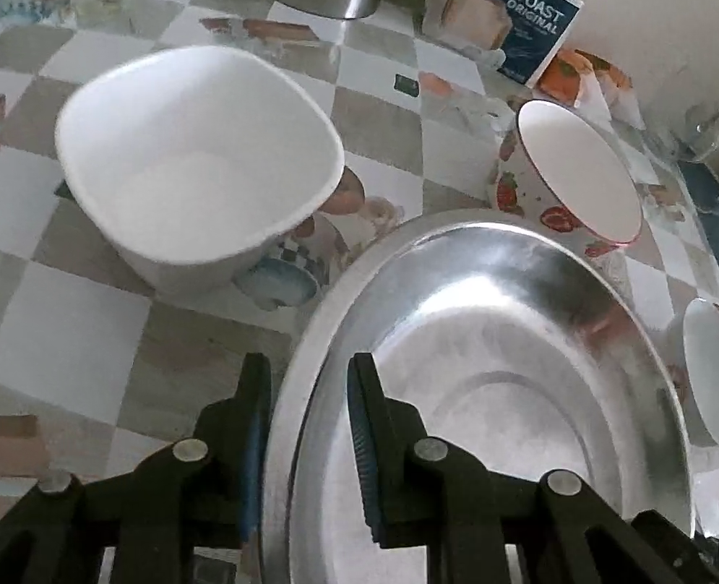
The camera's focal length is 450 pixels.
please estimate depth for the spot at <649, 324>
310mm.
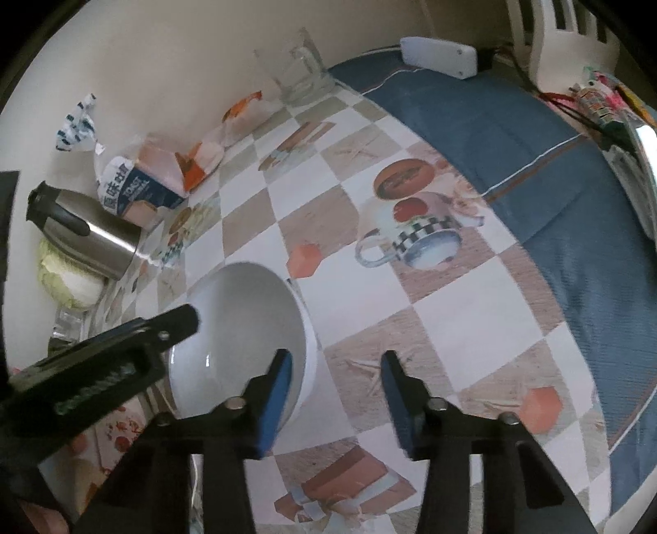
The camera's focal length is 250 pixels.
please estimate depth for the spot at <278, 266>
205mm.
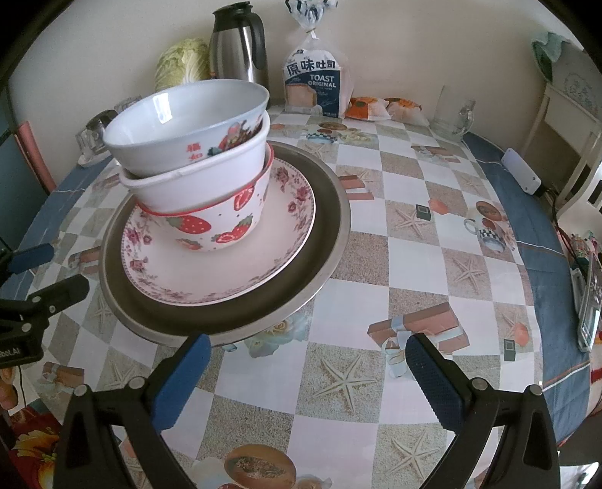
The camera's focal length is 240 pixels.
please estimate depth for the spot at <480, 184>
314mm.
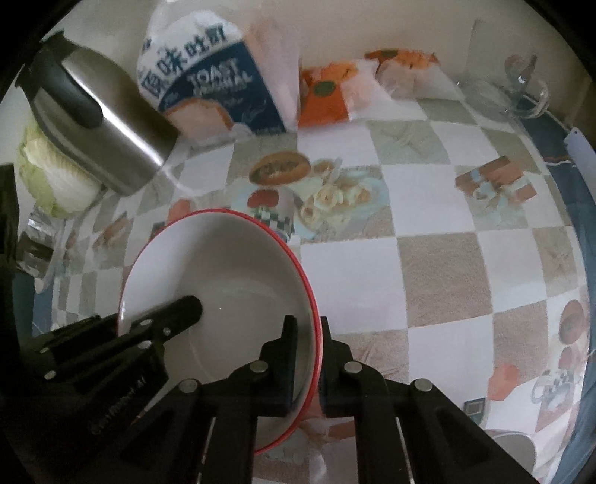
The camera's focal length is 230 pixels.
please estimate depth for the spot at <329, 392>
67mm.
